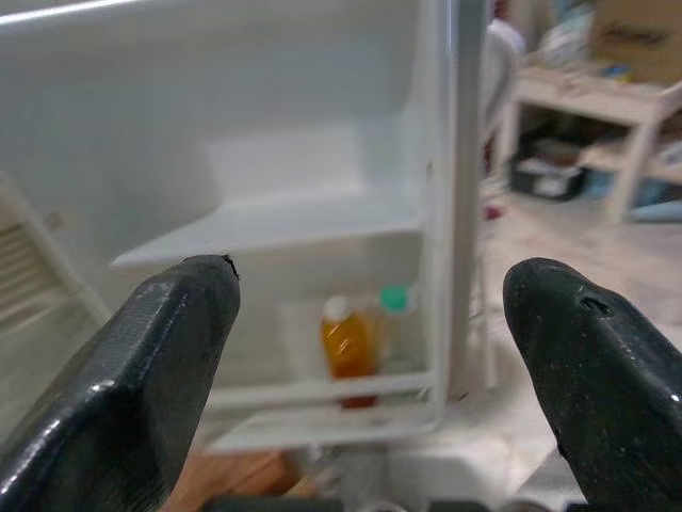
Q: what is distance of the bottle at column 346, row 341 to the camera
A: 52.1 centimetres
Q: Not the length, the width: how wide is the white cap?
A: 3.4 centimetres
